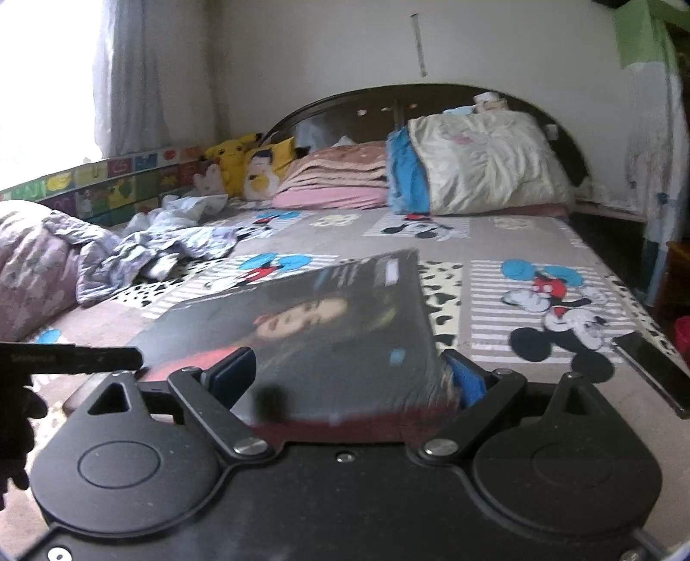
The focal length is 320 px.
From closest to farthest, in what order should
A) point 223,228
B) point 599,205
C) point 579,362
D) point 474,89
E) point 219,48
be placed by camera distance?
point 579,362, point 223,228, point 599,205, point 474,89, point 219,48

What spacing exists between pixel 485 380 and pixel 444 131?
4.173 ft

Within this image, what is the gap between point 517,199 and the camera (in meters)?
0.94

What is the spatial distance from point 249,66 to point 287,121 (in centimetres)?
52.9

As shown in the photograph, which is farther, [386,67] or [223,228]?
[386,67]

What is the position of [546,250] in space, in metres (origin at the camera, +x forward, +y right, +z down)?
(0.665, 0.480, -0.068)

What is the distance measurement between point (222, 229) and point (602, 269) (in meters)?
1.06

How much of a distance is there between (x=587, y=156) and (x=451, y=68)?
0.86 meters

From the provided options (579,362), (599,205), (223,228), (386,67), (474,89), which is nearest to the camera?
(579,362)

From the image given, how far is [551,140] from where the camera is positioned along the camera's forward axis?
4.185 ft

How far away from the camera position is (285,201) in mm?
1340

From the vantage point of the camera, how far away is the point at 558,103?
1209 millimetres

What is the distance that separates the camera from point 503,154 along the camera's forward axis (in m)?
0.99

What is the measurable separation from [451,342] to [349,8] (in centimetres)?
190.0

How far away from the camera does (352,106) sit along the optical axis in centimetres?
155.2

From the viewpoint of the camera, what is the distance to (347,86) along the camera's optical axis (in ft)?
5.14

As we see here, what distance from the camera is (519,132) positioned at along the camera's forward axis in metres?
1.05

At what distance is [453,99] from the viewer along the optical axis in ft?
4.44

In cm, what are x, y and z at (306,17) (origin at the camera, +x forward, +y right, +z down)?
(145.1, -24.3, -157.2)

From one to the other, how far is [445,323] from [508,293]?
0.15 metres

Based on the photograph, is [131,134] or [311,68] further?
[311,68]

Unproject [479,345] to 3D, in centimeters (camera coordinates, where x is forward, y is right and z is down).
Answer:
(37.9, 16.9, 8.5)

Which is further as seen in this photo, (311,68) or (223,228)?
(311,68)
